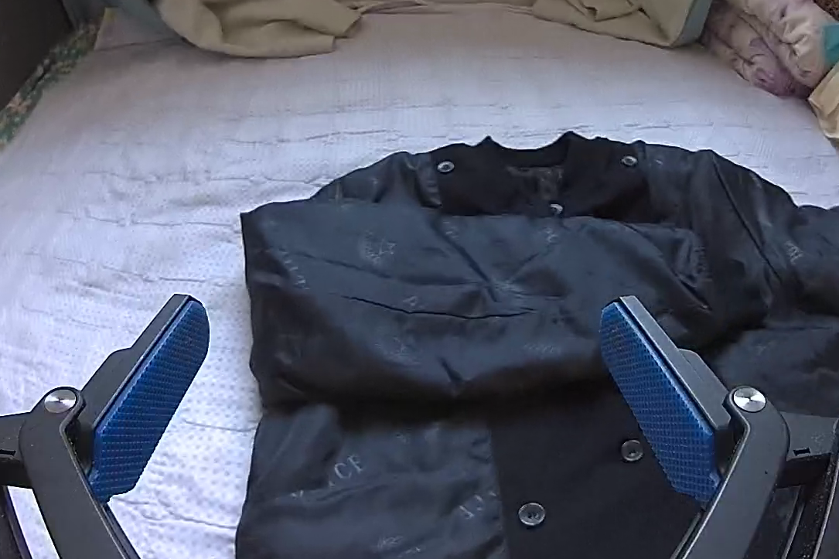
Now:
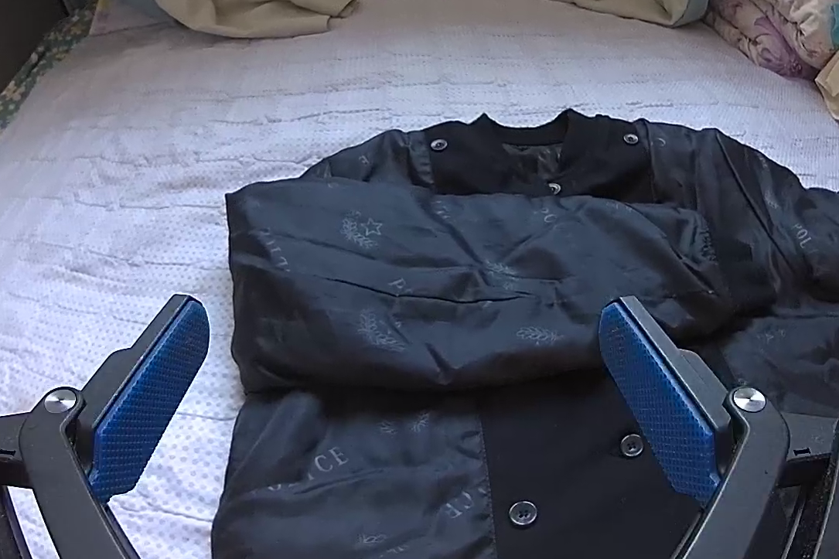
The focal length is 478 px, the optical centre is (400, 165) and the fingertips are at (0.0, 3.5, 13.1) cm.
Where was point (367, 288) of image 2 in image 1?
[382, 305]
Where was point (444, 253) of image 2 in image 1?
[454, 271]
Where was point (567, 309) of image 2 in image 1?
[571, 324]
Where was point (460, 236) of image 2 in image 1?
[468, 255]
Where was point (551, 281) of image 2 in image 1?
[555, 297]
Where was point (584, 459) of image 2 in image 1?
[588, 464]
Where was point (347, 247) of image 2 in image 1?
[362, 265]
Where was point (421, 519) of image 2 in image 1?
[436, 521]
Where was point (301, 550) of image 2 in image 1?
[323, 553]
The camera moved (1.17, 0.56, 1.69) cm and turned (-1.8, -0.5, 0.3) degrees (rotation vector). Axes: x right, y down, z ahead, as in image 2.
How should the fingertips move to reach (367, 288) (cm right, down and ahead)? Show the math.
In image 1: (382, 305)
Lens distortion: small
Without the rotation = (382, 305) rotated by (1.8, 0.5, -0.3) degrees = (387, 289)
Shift in x = 387 - 367 = 20 px
Pixels from centre = 387 - 400 = -13 px
Depth = (focal length * move right - pixels from centre * move ahead) / shift = (478 * 1.17 - (-13) * 1.69) / 20 = (559.26 - (-21.97)) / 20 = 581.23 / 20 = 29.1 cm
Right of the camera = (x - centre x) * depth / focal length = (367 - 400) * 29.1 / 478 = -2.0 cm
Down from the camera = (y - centre y) * depth / focal length = (288 - 165) * 29.1 / 478 = 7.5 cm
Offset = (right, down, depth) - fingertips = (-2.0, 7.5, 29.1) - (0.0, 3.5, 13.1) = (-2.0, 4.0, 16.0) cm
Would closing now pinch that exact spot? no
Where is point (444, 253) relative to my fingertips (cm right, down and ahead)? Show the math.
In image 1: (454, 271)
Lens distortion: too large to triangulate
Depth by eye: about 31.9 cm
Right of the camera = (x - centre x) * depth / focal length = (444 - 400) * 31.9 / 478 = 2.9 cm
Down from the camera = (y - centre y) * depth / focal length = (253 - 165) * 31.9 / 478 = 5.9 cm
Offset = (right, down, depth) - fingertips = (2.9, 5.9, 31.9) - (0.0, 3.5, 13.1) = (2.9, 2.4, 18.8) cm
Would closing now pinch that exact spot? no
